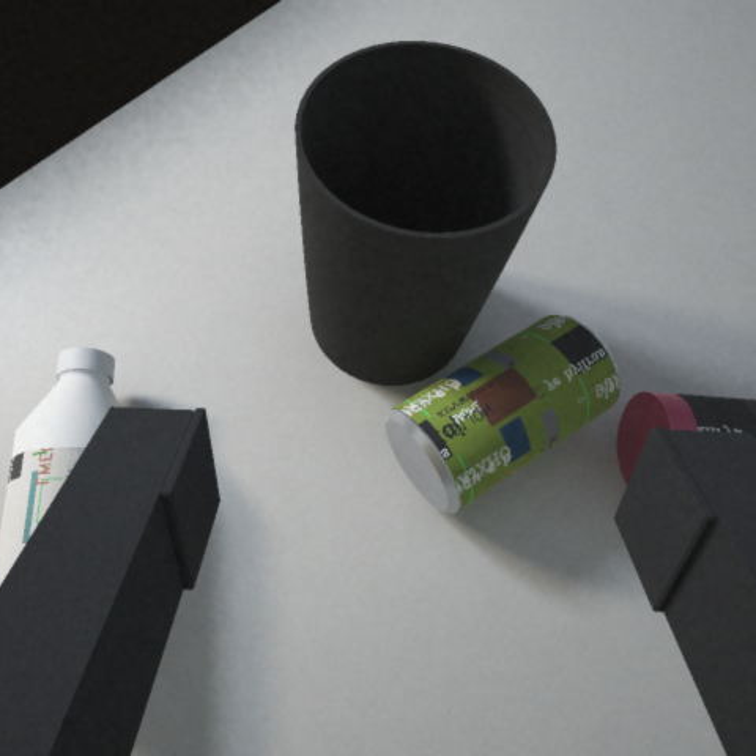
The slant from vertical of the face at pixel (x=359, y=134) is 1°.
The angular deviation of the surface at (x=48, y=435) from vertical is 84°.
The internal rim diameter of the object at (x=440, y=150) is 10.8 cm.
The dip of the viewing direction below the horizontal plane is 66°.
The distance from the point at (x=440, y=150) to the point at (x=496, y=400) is 14.4 cm.
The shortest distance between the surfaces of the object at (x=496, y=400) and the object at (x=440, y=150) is 1.3 cm.
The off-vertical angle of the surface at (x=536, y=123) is 1°.
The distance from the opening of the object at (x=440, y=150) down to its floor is 15.6 cm.
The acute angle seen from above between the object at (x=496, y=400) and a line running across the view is 34°.
